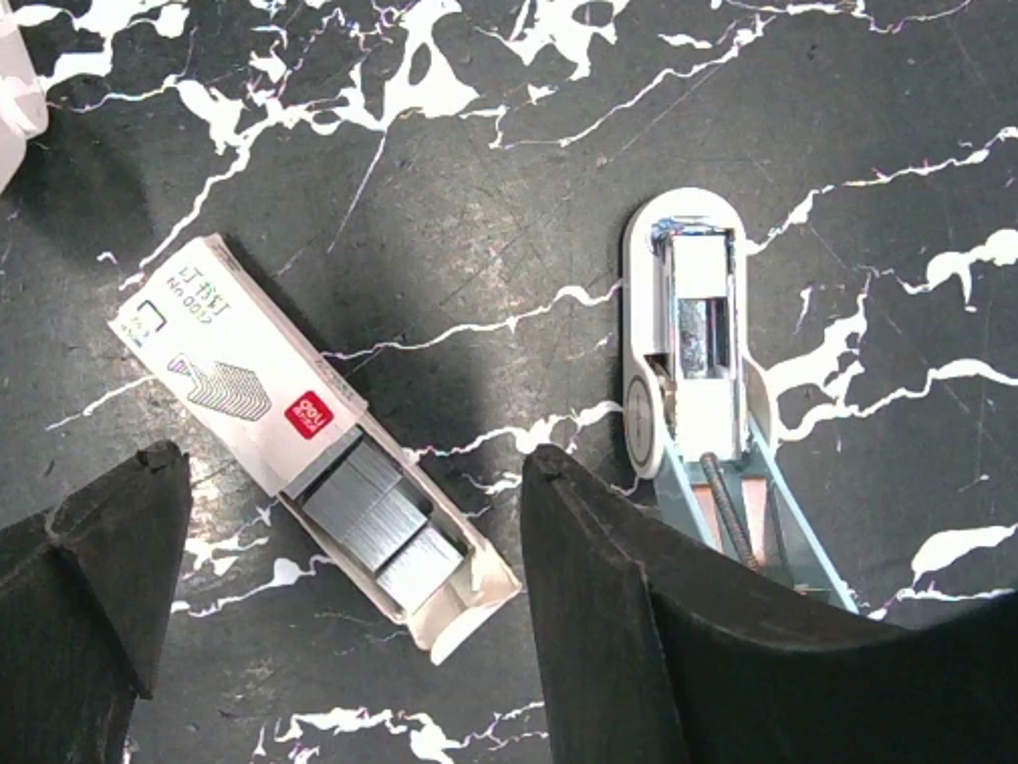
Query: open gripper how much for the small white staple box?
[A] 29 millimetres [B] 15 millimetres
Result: A
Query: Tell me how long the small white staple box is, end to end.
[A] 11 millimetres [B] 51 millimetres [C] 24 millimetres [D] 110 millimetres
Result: D
